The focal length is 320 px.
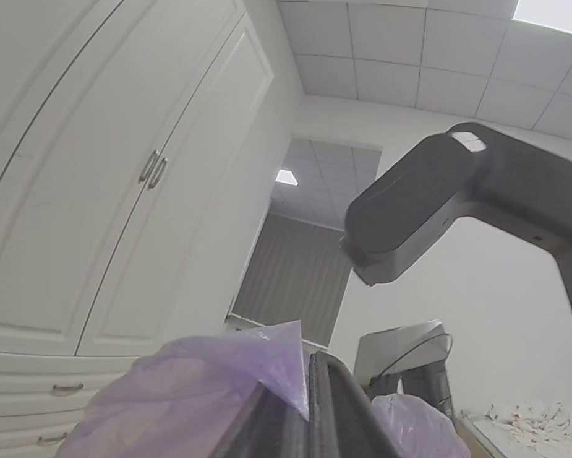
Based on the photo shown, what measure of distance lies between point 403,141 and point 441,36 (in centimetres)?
105.5

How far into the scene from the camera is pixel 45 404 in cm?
73.0

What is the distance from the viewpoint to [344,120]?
3.107 metres

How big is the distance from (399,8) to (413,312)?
2309 millimetres

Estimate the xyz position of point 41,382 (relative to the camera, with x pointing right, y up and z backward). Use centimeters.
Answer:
(-65.8, -42.6, -71.0)

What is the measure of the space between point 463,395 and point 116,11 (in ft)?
9.476

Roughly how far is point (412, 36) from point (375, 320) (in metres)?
2.262

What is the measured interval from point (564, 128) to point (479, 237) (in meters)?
1.415

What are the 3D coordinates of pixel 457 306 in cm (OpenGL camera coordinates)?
(132.1, -62.6, -228.9)

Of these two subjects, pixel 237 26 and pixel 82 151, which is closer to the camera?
pixel 82 151

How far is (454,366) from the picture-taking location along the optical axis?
2.151 metres

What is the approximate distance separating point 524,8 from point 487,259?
1.888 metres

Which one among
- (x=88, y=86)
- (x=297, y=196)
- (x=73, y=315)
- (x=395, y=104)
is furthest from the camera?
(x=297, y=196)

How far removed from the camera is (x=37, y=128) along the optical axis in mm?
576

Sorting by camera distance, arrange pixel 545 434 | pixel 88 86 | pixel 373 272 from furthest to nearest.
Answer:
1. pixel 545 434
2. pixel 88 86
3. pixel 373 272

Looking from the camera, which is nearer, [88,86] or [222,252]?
[88,86]

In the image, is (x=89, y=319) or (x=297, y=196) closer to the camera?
(x=89, y=319)

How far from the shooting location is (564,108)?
205.2 centimetres

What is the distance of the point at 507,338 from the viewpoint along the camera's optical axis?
2083 millimetres

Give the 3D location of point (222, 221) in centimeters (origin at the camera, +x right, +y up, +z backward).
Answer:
(-49.4, 5.7, -249.5)

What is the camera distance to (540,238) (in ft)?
0.557

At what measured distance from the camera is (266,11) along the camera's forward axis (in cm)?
218.3

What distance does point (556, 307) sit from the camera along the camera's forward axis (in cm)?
200.9
